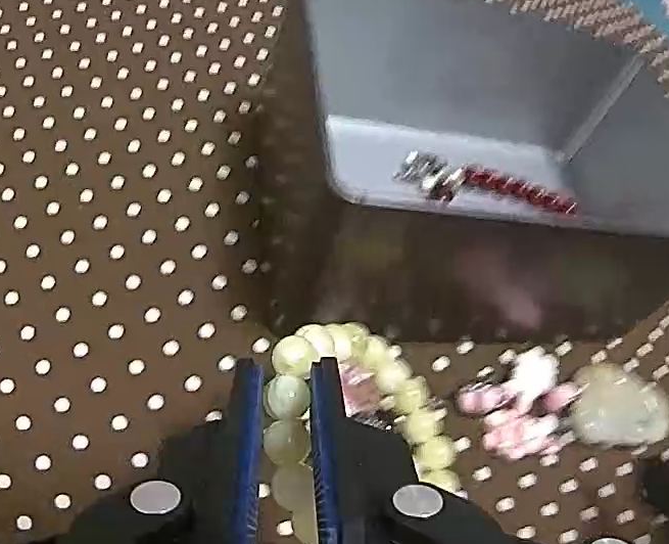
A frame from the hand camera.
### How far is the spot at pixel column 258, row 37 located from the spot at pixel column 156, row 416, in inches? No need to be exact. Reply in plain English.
About 7 inches, straight-line.

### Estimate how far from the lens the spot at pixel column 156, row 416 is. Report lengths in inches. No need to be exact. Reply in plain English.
Approximately 6 inches.

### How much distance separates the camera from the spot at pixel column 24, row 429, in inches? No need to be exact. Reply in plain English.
I'd estimate 6 inches.

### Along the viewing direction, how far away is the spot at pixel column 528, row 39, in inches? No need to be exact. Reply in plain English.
9 inches, roughly.

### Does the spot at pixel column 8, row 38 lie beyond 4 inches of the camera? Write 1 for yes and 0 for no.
1

